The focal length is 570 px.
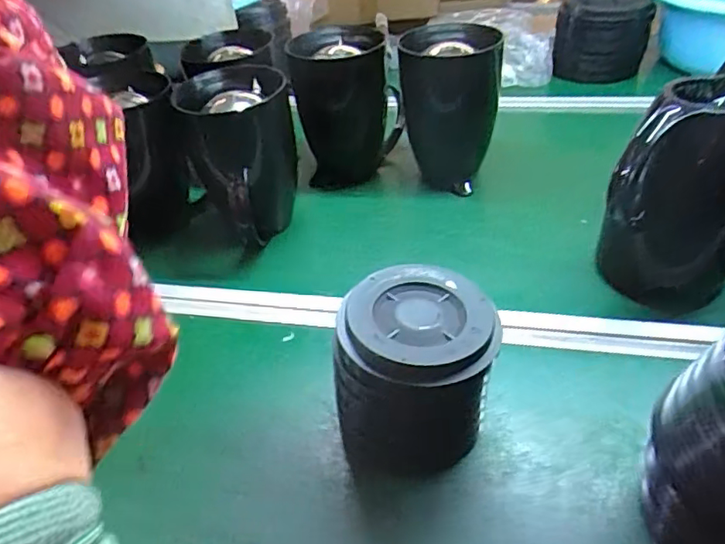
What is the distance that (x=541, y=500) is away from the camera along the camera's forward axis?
438 mm

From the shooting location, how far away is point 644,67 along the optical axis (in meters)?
1.048

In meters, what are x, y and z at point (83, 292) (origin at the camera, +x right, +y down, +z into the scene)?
(-0.066, 0.005, 0.135)

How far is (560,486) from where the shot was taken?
0.445 metres

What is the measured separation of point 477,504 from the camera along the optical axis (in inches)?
17.30

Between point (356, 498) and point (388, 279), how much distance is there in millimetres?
175

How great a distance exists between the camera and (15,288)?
0.128 m

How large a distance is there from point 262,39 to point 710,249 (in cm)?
59.0

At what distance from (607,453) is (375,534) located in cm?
19.7

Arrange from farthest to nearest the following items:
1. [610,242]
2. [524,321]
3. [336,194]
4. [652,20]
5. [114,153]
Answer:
[652,20] → [336,194] → [610,242] → [524,321] → [114,153]

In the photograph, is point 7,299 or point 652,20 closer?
point 7,299

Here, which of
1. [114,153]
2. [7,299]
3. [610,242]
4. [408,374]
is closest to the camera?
[7,299]

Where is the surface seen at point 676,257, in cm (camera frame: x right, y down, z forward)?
(32.7, -1.5, 59.7)

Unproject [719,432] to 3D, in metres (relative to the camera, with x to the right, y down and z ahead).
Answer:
(0.213, 0.096, 0.342)

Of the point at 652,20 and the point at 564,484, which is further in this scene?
the point at 652,20

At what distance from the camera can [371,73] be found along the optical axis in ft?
2.570

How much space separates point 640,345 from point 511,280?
17.7 centimetres

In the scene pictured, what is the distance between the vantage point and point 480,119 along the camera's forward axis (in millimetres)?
764

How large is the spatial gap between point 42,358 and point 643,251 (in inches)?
23.97

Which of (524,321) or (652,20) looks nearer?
(524,321)

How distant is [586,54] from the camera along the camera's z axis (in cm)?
102.8

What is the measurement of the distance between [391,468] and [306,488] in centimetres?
7.0

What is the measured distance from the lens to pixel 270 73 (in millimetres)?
677
